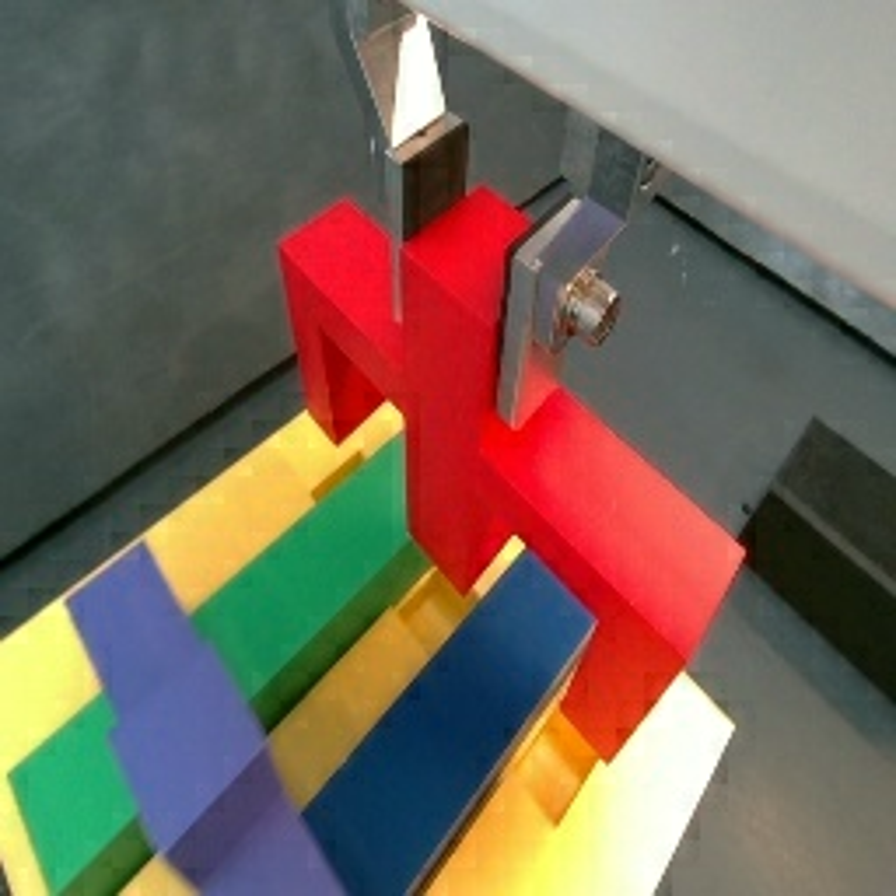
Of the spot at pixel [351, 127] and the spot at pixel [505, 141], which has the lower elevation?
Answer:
It's the spot at pixel [505, 141].
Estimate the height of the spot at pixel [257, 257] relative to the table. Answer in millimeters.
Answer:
Its height is 50 millimeters.
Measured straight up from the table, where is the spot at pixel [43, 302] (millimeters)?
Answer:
Its height is 70 millimeters.
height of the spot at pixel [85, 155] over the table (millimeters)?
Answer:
Its height is 106 millimeters.
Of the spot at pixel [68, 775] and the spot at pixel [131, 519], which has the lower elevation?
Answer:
The spot at pixel [131, 519] is lower.
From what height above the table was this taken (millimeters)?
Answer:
The camera is at 276 millimeters.
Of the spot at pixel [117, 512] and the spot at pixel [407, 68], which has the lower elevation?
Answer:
It's the spot at pixel [117, 512].
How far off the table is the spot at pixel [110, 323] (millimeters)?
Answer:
It's 54 millimeters up.
